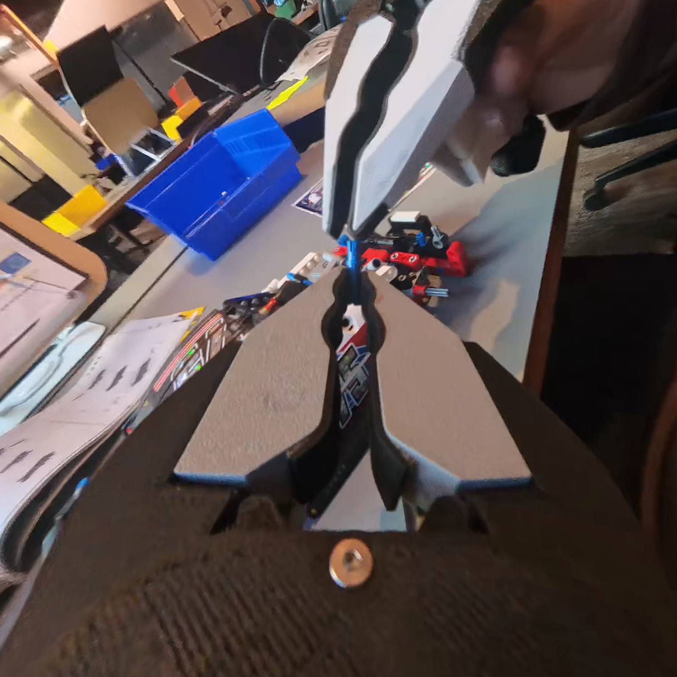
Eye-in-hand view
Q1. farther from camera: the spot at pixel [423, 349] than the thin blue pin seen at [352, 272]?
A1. no

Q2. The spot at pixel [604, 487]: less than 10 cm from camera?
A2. yes

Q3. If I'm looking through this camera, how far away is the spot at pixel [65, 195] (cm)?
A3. 313.8

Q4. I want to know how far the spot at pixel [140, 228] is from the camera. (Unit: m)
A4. 4.816

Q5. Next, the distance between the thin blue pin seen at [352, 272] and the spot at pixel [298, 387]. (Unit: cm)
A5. 5.9

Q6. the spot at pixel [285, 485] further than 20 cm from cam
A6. no

